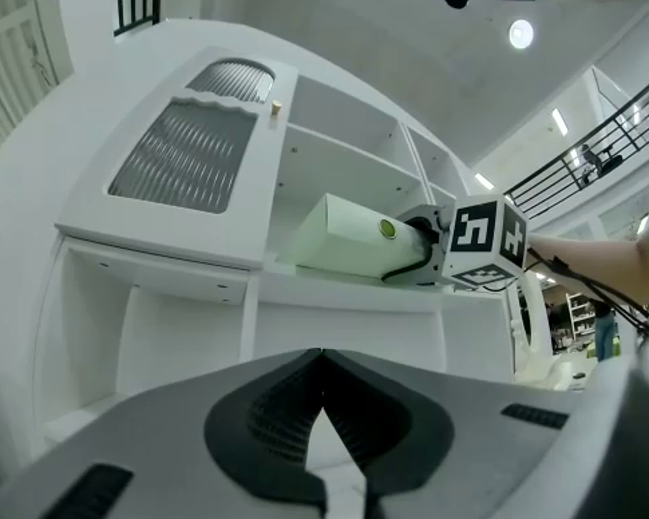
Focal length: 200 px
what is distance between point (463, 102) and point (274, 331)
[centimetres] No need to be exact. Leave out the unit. 521
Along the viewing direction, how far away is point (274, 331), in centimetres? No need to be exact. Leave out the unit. 46
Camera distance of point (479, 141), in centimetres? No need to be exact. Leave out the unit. 364
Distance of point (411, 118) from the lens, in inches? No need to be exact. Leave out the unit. 57
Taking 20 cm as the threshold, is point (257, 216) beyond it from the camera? yes
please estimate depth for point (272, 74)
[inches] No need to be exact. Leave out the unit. 16
